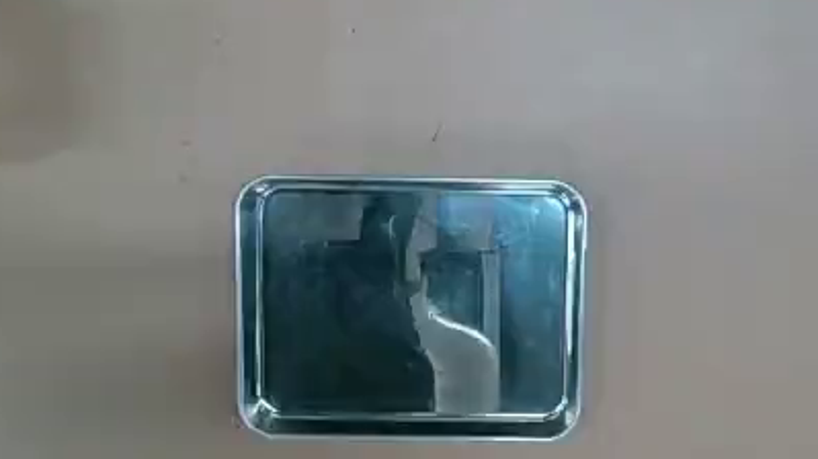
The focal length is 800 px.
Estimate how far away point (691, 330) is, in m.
0.628
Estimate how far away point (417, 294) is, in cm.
61.6
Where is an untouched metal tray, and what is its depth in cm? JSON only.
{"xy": [409, 308], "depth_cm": 61.7}
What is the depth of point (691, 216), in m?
0.619
